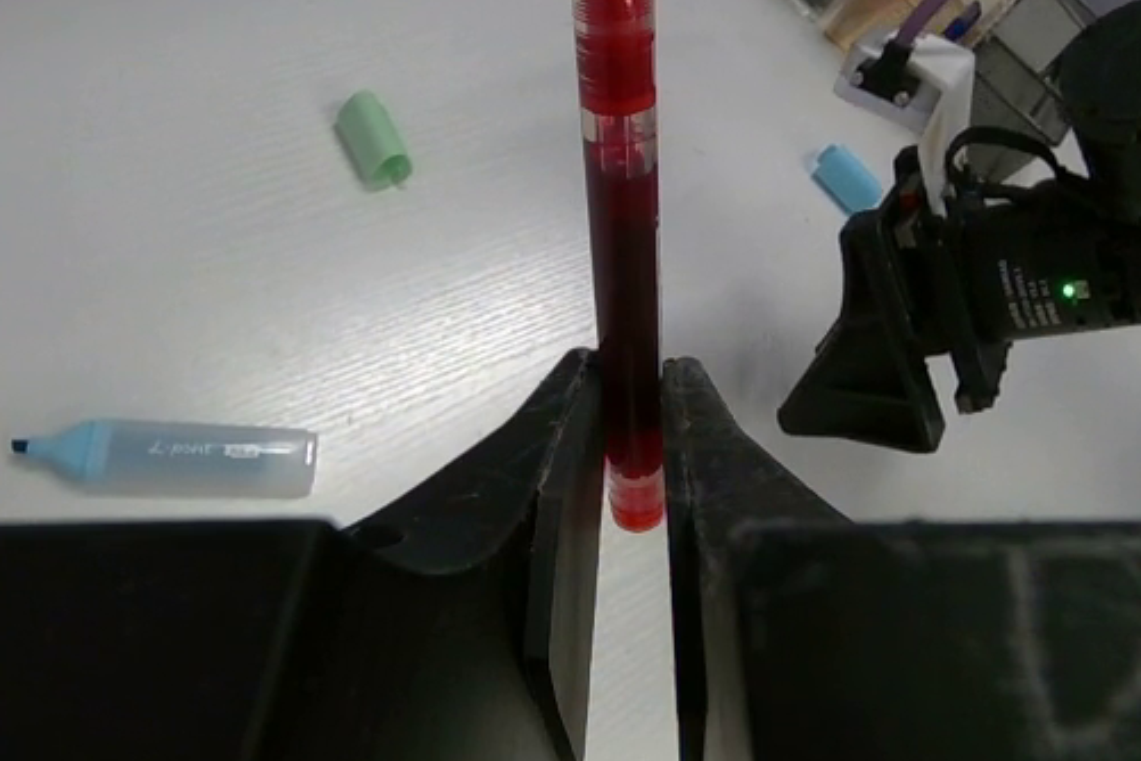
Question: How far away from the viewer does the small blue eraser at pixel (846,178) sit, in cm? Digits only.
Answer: 53.2

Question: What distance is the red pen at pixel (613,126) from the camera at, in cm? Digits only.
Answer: 10.4

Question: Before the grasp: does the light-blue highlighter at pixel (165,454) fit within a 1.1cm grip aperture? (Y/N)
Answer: N

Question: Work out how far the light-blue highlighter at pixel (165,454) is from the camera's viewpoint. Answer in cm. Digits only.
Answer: 32.6

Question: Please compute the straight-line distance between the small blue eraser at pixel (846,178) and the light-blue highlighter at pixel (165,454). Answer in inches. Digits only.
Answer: 14.9

